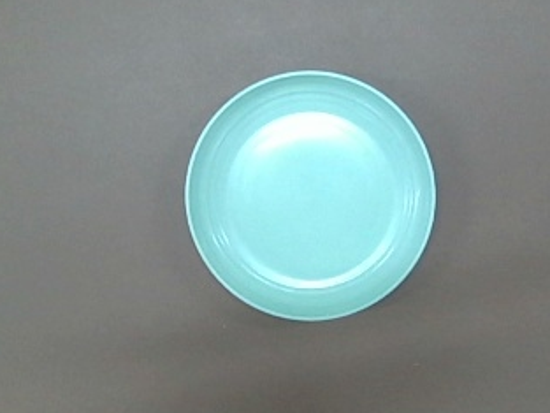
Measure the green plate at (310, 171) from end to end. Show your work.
Actual size: about 19.8 cm
Endpoints: (222, 283), (398, 107)
Size in the image = sqrt((398 - 222)^2 + (283 - 107)^2) = 249 px
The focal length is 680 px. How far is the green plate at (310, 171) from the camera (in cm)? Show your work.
Distance = focal length * actual size / size in the image = 680 * 19.8 / 249 = 54.1 cm
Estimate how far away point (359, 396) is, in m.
0.586
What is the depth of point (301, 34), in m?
0.548
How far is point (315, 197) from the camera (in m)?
0.558
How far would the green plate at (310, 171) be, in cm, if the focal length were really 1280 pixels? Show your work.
Distance = focal length * actual size / size in the image = 1280 * 19.8 / 249 = 101.8 cm
